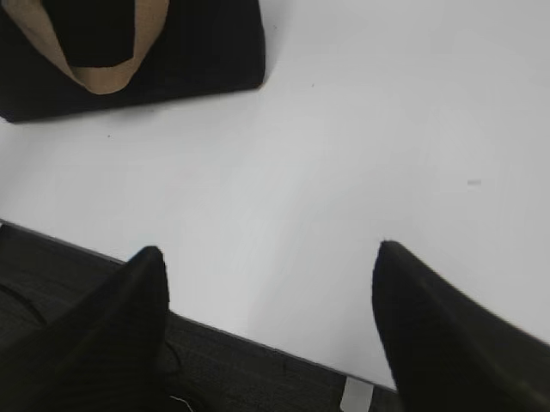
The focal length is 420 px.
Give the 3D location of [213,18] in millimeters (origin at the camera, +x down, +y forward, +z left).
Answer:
(-131, 322, 48)

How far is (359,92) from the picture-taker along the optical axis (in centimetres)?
38.2

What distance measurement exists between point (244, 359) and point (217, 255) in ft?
2.799

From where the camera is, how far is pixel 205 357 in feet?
3.556

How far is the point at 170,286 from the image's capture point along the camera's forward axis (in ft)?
1.012

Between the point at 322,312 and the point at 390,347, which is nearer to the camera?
the point at 390,347

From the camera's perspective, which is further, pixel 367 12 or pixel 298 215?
pixel 367 12

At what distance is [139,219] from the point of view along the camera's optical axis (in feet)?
1.083

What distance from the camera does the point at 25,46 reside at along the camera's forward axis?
302mm

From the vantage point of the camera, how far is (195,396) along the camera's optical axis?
1049mm

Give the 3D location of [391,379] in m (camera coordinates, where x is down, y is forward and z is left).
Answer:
(0.127, 0.284, -0.076)

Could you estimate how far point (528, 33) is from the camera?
410mm

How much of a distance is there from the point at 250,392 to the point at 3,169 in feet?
2.906

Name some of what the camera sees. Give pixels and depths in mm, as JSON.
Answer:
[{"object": "bag", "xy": [173, 51], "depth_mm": 335}]

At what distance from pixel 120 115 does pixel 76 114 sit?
0.125 ft

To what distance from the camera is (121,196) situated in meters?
0.338

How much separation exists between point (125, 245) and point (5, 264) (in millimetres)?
1119
